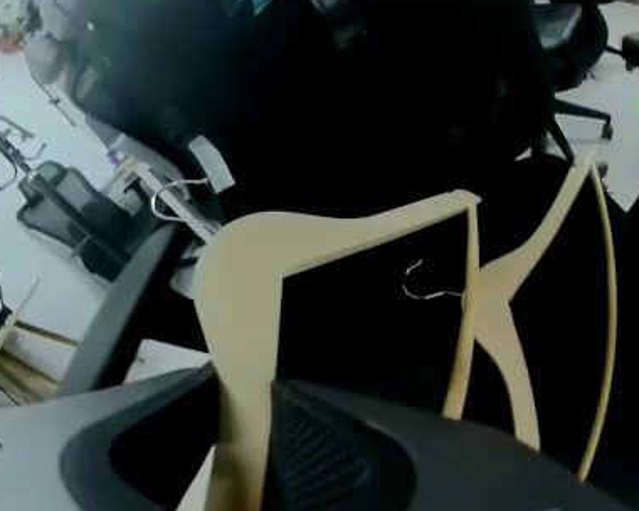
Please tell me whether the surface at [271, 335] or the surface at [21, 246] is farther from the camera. My answer is the surface at [21, 246].
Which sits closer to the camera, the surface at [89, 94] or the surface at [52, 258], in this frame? Going with the surface at [89, 94].
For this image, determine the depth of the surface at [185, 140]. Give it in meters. It's 0.547 m away.
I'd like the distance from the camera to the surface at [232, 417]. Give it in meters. Approximately 0.096 m.
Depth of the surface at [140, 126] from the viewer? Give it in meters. 0.548 m.
